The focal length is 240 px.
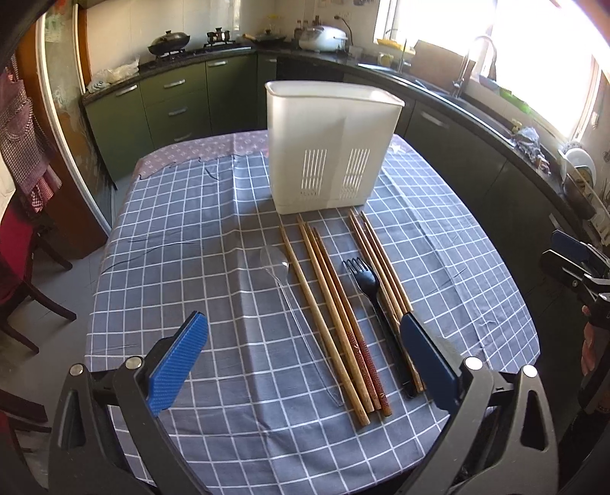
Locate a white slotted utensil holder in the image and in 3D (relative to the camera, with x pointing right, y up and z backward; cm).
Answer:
[328,149], at (2.7, 10.6, -23.1)

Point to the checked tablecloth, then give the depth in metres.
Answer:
(183, 248), 0.258 metres

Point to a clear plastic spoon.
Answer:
(282,270)

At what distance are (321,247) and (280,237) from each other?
0.05 metres

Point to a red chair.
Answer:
(15, 274)

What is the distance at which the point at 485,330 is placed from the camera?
0.22 metres

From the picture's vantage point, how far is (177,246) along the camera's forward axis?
0.26 meters

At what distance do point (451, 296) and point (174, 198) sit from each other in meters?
0.40

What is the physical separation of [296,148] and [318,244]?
4.45 inches

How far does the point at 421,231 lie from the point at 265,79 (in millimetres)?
1653

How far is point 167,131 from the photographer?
132.8 cm

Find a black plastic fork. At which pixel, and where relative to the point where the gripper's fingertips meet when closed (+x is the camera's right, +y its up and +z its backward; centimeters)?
(366, 282), offset (6.9, -0.1, -11.6)

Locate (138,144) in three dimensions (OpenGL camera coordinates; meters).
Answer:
(-1.165, 0.750, -1.241)

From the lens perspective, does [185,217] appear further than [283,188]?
Yes

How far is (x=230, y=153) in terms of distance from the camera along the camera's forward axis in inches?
15.18

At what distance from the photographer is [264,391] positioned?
17.5 centimetres

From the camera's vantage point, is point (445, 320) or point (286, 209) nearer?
point (445, 320)

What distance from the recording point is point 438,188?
0.38 metres

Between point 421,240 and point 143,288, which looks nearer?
point 143,288

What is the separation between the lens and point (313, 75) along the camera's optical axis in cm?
101.6

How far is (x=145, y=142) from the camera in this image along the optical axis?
1.27 metres

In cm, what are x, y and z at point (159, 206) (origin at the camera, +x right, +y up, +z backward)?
(-21.2, 6.3, -29.8)
